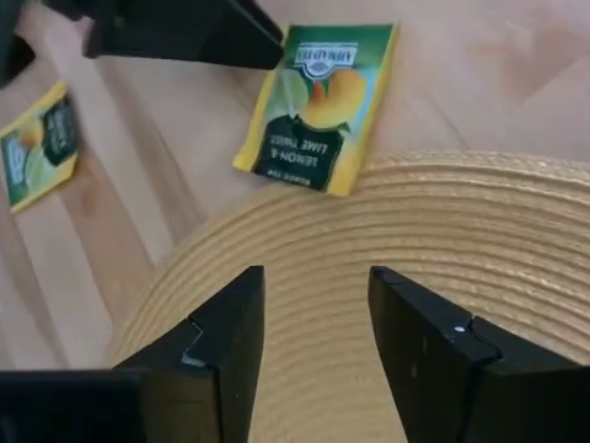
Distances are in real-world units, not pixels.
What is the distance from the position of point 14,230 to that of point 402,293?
28.5 cm

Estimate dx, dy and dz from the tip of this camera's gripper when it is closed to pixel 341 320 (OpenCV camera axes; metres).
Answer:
(0.011, 0.023, 0.059)

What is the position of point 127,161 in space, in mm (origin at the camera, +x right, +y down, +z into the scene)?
(-98, -35, 232)

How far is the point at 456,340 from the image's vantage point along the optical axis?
0.07m

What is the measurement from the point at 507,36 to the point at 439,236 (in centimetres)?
8.1

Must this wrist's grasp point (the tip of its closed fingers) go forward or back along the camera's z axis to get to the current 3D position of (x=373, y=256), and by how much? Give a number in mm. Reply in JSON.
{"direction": "forward", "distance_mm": 57}

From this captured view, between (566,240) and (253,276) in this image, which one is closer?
(253,276)

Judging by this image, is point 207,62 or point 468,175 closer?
point 468,175

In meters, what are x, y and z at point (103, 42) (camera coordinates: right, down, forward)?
(-0.074, -0.069, 0.151)

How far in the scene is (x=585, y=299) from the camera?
0.442ft

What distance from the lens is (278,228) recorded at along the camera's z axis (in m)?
0.19

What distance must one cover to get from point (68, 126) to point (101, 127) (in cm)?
2.9

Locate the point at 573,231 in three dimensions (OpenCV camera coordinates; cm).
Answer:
(9.5, 0.4, 13.8)

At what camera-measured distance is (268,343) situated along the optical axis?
18.1cm

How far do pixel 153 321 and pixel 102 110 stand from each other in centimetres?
13.5

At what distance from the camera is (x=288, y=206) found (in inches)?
7.27

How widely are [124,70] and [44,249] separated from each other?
125 millimetres

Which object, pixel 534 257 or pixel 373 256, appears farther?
pixel 373 256

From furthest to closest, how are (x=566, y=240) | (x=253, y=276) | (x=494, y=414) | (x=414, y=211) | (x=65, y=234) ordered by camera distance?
(x=65, y=234), (x=414, y=211), (x=566, y=240), (x=253, y=276), (x=494, y=414)

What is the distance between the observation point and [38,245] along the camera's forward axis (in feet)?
0.85

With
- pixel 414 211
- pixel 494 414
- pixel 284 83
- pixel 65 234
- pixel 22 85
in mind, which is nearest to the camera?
pixel 494 414

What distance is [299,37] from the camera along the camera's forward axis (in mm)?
191

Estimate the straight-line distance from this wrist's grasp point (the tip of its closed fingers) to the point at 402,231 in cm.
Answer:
6.5

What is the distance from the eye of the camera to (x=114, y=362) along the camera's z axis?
220 mm

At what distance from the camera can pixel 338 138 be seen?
0.578 feet

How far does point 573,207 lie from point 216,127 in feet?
0.52

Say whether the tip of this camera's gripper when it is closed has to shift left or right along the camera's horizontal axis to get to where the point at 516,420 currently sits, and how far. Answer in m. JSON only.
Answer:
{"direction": "right", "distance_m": 0.021}
